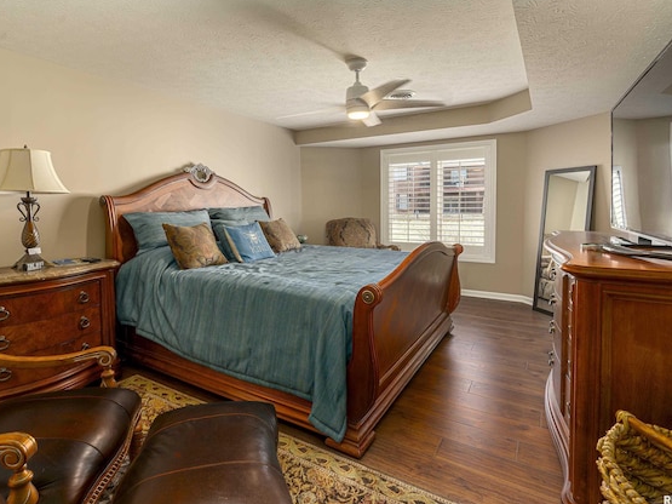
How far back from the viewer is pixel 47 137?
2.76m

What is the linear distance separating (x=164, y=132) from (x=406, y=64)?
2.41 metres

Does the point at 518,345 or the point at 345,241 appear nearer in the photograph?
the point at 518,345

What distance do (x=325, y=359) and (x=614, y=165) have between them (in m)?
1.99

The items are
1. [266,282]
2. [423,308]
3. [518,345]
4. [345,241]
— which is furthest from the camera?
[345,241]

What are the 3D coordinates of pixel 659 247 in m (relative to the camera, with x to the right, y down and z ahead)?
(1.55, -0.02, 1.86)

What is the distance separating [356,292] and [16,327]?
2130 millimetres

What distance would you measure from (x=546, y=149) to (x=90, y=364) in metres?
5.21

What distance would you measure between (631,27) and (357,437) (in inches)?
101

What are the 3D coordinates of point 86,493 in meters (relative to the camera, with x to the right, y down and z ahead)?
(-0.79, 0.77, 1.13)

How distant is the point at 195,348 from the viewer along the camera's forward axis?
2.51 metres

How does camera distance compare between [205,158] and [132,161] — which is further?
[205,158]

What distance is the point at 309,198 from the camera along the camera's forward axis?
18.9ft

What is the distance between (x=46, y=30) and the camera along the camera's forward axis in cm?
229

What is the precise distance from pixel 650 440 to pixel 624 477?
23 cm

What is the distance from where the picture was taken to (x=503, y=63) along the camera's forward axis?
3.09 meters

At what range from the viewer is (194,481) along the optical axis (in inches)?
44.1

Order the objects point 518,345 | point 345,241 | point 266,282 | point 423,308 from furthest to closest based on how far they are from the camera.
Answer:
point 345,241 → point 518,345 → point 423,308 → point 266,282

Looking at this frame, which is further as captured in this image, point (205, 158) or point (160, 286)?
point (205, 158)

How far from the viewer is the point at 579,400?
148 cm

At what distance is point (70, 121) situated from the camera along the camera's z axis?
2897 mm

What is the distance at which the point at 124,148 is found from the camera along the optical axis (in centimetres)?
330

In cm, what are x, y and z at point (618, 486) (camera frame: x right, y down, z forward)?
(79, 66, 109)
